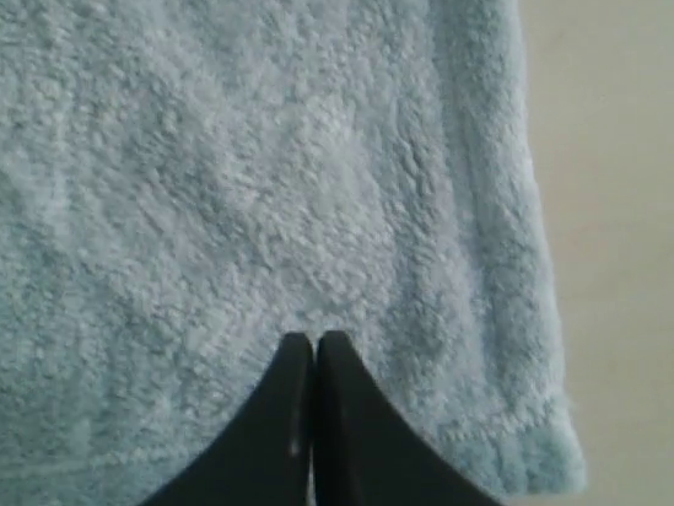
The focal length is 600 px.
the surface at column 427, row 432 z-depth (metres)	0.158
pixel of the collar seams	not in this picture
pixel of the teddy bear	not in the image
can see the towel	yep
